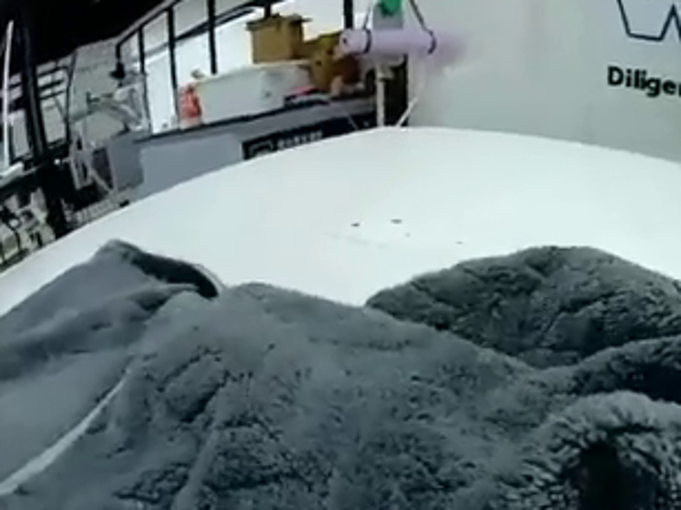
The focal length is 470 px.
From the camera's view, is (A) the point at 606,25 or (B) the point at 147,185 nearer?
(A) the point at 606,25

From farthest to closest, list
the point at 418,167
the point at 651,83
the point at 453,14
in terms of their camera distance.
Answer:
the point at 453,14
the point at 651,83
the point at 418,167

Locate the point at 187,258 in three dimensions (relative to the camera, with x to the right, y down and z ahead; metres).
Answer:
(-0.137, -0.003, 0.403)

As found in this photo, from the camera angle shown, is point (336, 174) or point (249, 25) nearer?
point (336, 174)

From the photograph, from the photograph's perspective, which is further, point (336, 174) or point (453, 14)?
point (453, 14)

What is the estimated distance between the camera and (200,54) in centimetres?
477.9

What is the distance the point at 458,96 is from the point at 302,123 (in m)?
1.045

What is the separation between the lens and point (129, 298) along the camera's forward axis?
26.8cm

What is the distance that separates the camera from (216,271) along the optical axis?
358mm

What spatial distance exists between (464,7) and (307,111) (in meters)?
1.228

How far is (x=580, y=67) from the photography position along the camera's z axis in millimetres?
2310

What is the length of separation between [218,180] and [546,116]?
7.646ft

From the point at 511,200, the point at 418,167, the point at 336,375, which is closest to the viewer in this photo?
the point at 336,375

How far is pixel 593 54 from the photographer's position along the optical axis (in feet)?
7.331

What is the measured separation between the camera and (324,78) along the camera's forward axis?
2.574 m

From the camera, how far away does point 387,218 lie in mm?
416

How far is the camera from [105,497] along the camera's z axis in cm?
12.9

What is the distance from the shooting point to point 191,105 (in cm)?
235.2

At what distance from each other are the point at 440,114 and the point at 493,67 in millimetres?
453

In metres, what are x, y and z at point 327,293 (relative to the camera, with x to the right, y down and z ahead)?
(-0.008, 0.024, 0.290)

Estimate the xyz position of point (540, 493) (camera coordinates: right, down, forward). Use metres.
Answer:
(0.035, 0.043, 0.071)

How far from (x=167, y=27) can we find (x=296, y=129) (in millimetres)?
3988

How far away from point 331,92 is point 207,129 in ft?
2.585
